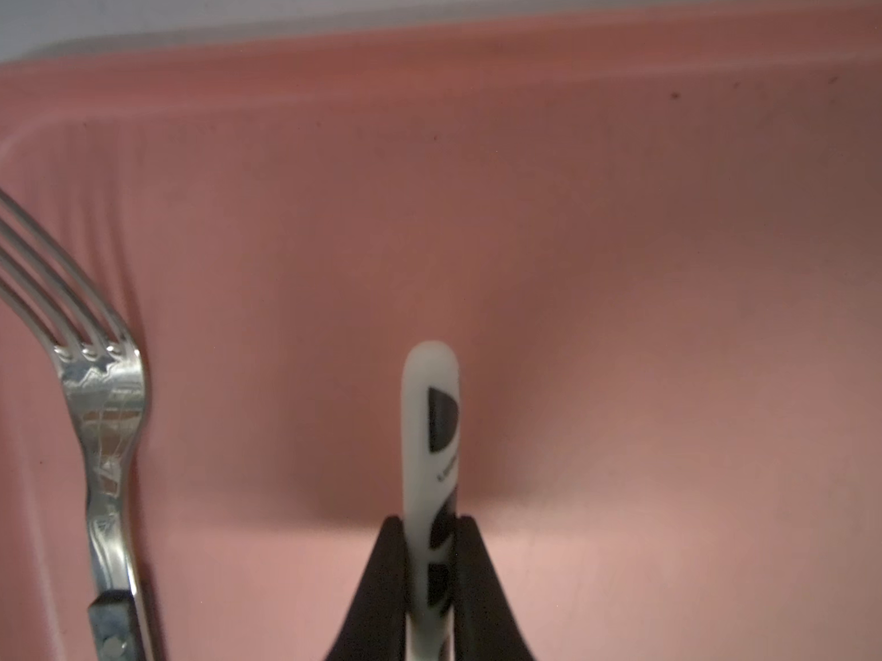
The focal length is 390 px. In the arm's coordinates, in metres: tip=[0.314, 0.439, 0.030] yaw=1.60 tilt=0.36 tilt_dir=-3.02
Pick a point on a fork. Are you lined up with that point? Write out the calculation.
Fork: pixel (103, 406)
Where the gripper would land: (429, 539)
Gap right in the image ≈ -0.090 m
Gap up in the image ≈ 0.026 m
Image right, in the arm's axes = (cos(yaw), sin(yaw)) = (cos(1.60), sin(1.60)) = (-0.029, 1.000)
Image up, in the arm's axes = (-sin(yaw), cos(yaw)) = (-1.000, -0.029)
Move = gap right × image right + gap up × image up = -0.090 × (-0.029, 1.000) + 0.026 × (-1.000, -0.029) = (-0.023, -0.091) m
Goal = tip + move = (0.314, 0.439) + (-0.023, -0.091) = (0.291, 0.348) m
Length of the move = √((-0.023)² + (-0.091)²) = 0.094 m
Lined up (within 0.02 m)? 0.094 ≥ 0.02, so no
